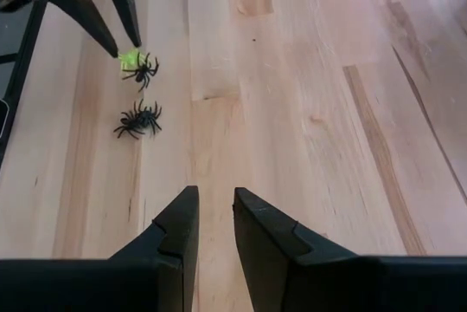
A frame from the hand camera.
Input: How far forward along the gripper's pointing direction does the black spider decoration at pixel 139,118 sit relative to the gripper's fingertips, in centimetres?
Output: 15.2
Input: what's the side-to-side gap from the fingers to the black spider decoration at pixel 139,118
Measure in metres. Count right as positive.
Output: -0.060
